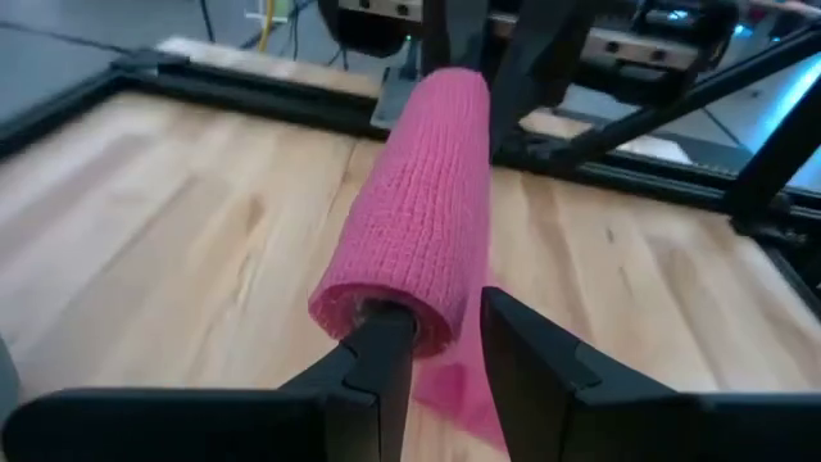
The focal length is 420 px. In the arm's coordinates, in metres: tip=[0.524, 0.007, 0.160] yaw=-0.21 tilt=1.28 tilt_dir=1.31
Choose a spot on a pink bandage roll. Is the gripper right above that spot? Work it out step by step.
Pink bandage roll: at (408, 258)
Going straight down, the gripper lands at: (452, 307)
Gap right in the picture ≈ -0.014 m
Gap up in the picture ≈ -0.005 m (measured in the arm's xy plane; from this camera angle, the point appears above the landing spot)
Picture right, in the arm's axes = (cos(yaw), sin(yaw)) = (cos(-0.21), sin(-0.21)) = (0.978, -0.208)
Picture up, in the arm's axes = (-sin(yaw), cos(yaw)) = (0.208, 0.978)
Move = gap right × picture right + gap up × picture up = -0.014 × (0.978, -0.208) + (-0.005) × (0.208, 0.978) = (-0.015, -0.002) m
New position = tip + move = (0.524, 0.007) + (-0.015, -0.002) = (0.509, 0.005) m
Distance to move = √((-0.015)² + (-0.002)²) = 0.015 m
Lined up (within 0.02 m)? 0.015 < 0.02, so yes
